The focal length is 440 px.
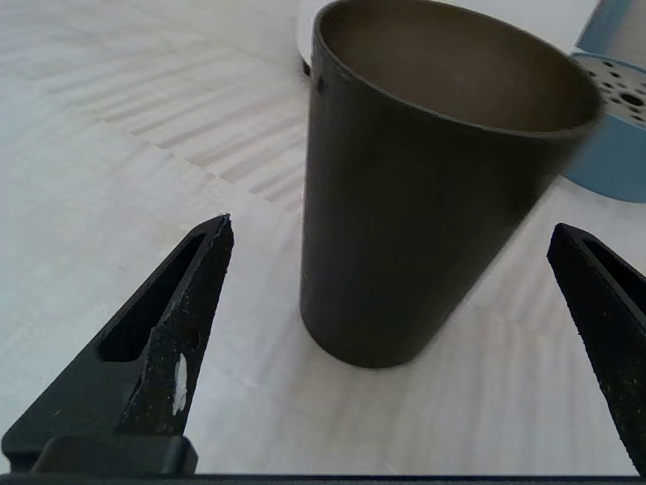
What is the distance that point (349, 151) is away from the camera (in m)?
0.115

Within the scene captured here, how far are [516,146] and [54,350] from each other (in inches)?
6.88

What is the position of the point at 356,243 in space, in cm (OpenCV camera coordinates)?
(1.1, 0.0, 13.6)

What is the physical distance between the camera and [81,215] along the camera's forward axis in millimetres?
222

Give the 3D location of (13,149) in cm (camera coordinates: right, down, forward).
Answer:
(-16.7, -5.0, 24.9)

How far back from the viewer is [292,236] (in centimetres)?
22.9

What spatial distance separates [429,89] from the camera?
152 mm

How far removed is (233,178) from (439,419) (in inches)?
6.65

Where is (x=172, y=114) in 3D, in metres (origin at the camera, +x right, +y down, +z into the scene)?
(-0.097, -0.084, 0.294)

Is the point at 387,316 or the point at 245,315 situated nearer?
the point at 387,316

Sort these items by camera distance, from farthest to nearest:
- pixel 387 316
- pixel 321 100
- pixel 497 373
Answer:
pixel 497 373
pixel 387 316
pixel 321 100

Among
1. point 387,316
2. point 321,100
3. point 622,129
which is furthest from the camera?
point 622,129

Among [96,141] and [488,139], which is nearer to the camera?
[488,139]

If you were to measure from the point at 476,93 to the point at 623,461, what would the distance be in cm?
15.5

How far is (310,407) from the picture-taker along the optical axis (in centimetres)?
16.7

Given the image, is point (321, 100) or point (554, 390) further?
point (554, 390)

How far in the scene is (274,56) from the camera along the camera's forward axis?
374 mm

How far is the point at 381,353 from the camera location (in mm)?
174

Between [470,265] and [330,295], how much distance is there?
52 millimetres

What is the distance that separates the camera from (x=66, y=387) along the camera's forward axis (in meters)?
0.079

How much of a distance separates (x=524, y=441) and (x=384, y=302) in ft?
0.272

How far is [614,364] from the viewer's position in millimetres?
93

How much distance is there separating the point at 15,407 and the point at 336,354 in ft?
0.375
